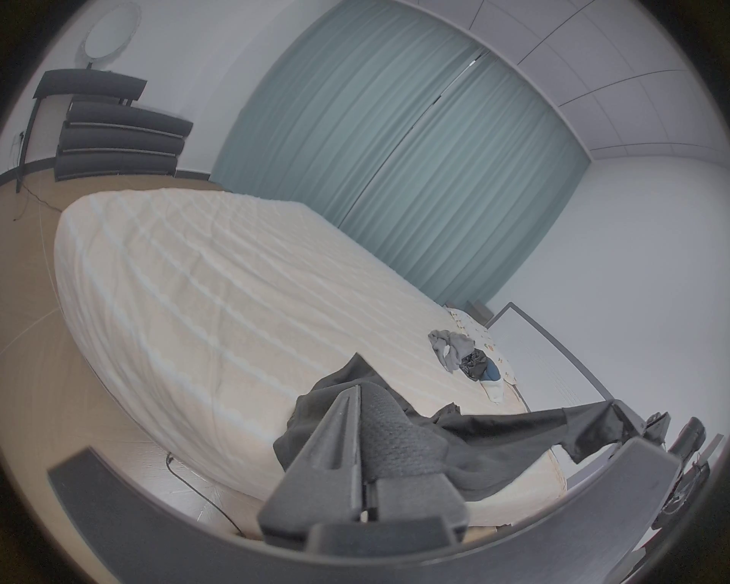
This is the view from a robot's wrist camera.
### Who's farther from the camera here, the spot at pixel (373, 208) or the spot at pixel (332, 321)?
the spot at pixel (373, 208)

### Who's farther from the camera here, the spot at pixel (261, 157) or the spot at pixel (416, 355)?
the spot at pixel (261, 157)

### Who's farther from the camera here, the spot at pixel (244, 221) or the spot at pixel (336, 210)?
the spot at pixel (336, 210)

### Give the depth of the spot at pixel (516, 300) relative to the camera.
1.55 metres

